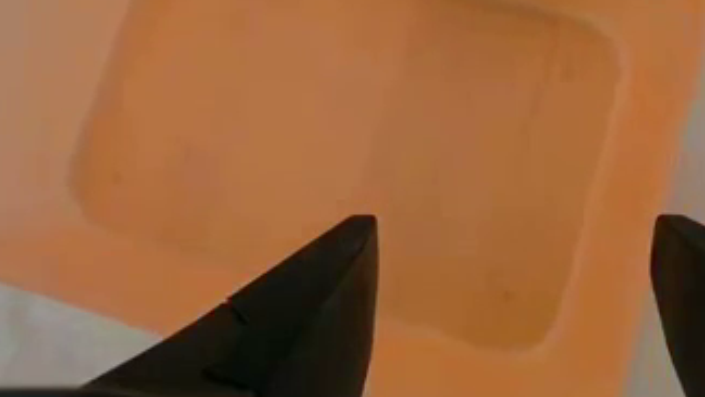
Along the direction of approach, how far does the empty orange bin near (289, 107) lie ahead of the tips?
12.3 cm.
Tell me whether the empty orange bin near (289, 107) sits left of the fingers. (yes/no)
Yes.
